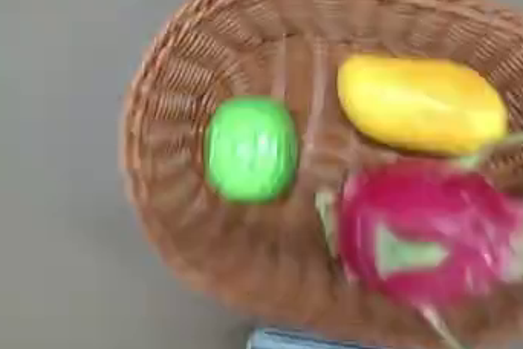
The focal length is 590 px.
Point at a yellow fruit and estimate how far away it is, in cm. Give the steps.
Pixel: (436, 106)
Edge pixels: (339, 99), (505, 111)
Apparent span = sqrt((505 - 339)^2 + (111 - 99)^2) = 166 px
Physical span ≈ 11.2 cm
Depth = focal length * physical span / apparent span = 590 * 11.2 / 166 = 39.8 cm
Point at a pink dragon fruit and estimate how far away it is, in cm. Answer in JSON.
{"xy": [427, 233], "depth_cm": 34.8}
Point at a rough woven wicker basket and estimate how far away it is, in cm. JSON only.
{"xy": [269, 32], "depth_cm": 43.3}
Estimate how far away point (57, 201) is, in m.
0.478
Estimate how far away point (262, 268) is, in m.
0.444
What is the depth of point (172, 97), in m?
0.426
